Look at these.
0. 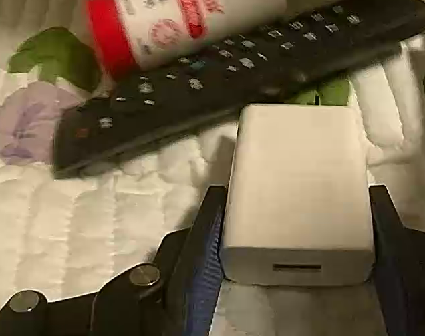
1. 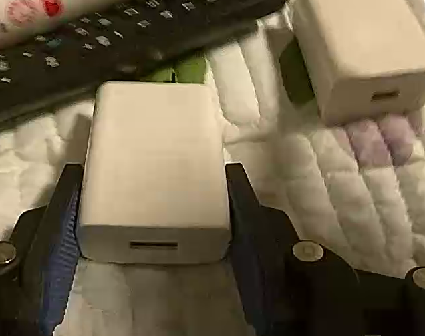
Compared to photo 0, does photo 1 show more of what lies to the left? no
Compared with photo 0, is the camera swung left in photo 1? no
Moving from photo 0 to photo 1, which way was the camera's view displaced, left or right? right
